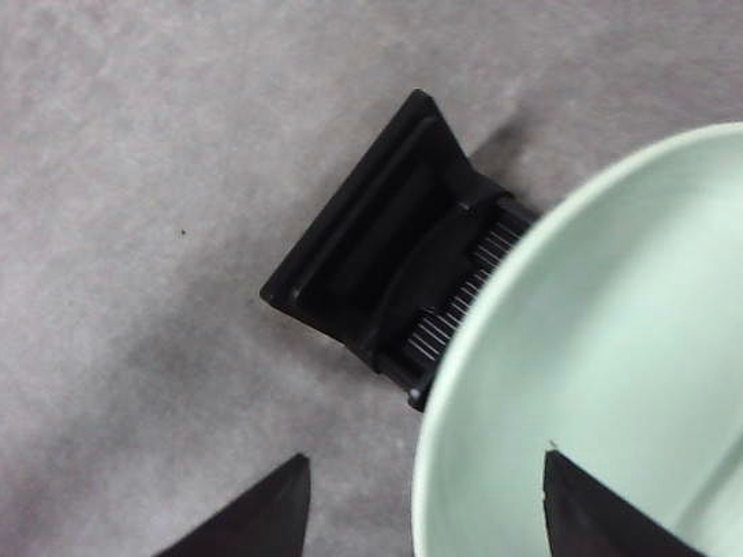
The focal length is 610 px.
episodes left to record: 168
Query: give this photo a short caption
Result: black plastic piece beside a pale green dish
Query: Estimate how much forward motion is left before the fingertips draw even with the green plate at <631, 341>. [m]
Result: About 0.087 m.
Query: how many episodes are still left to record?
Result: 168 episodes
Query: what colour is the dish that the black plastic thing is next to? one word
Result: green
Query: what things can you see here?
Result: a pale green dish, a black plastic object with a ridged part, and two dark gripper fingers over a grey surface.
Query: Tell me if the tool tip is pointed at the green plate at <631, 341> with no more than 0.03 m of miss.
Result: No.
